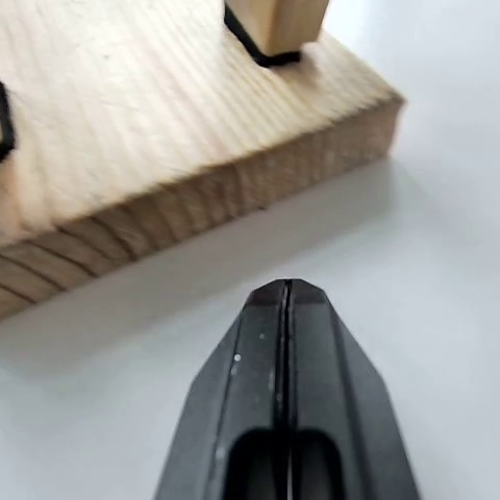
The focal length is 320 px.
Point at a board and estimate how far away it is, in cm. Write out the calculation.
Position in the image: (156, 135)
Edges: (0, 162), (366, 162)
Span in pixels = 366 - 0 = 366 px
True span: about 12.1 cm
Distance = focal length * true span / span in pixels = 320 * 12.1 / 366 = 10.6 cm
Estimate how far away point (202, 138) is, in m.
0.100
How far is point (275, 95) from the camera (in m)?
0.111
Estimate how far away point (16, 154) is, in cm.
9.4
